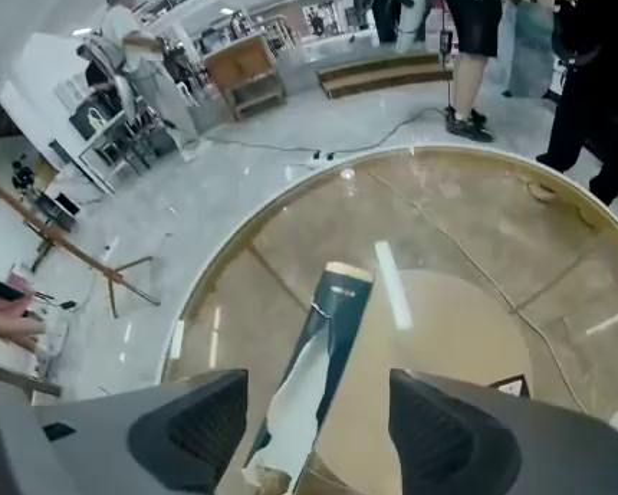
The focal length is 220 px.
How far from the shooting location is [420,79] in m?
1.550

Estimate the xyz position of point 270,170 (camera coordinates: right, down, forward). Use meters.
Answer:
(-0.232, -0.465, 1.270)

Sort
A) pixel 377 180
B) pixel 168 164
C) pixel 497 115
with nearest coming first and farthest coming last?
pixel 377 180 < pixel 497 115 < pixel 168 164

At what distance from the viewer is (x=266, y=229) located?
0.943 ft

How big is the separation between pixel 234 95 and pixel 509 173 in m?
2.557

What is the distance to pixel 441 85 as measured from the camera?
4.727ft

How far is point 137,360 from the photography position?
0.780 m

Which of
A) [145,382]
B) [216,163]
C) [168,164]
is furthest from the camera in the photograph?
[168,164]

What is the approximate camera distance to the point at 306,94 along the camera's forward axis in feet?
6.749

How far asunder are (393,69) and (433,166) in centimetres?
219.4

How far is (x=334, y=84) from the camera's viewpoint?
1737mm

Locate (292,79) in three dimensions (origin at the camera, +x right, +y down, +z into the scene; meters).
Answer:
(-0.204, -1.861, 2.087)

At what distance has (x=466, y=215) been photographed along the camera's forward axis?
286 mm

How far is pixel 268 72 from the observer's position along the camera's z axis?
1.802 m

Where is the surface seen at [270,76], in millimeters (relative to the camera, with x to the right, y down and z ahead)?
(-407, -1743, 1902)

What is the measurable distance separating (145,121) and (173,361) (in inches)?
119.71

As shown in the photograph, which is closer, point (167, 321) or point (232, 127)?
point (167, 321)

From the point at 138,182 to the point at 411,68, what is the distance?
3178 millimetres

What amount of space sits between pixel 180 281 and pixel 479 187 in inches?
45.71

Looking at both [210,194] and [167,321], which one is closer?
[167,321]

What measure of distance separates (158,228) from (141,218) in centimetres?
42.9

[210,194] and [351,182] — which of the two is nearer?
[351,182]

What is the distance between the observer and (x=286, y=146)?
4.601ft
